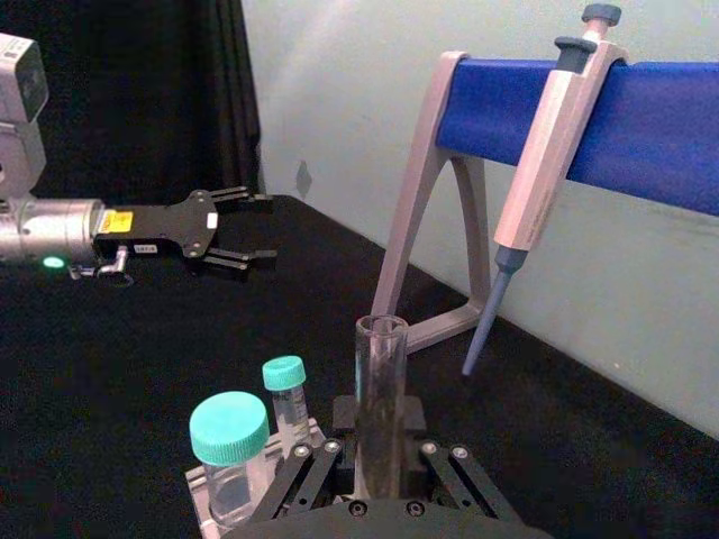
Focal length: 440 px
Is the tube near (381, 372) less than 20 centimeters out from the lens? True or false?

true

What's the straight distance from point (672, 94) over to the tube near (381, 372)? Measure in cm. Roughly is fine.

21

Of point (145, 386) and point (370, 129), which one is farther from the camera?

point (370, 129)

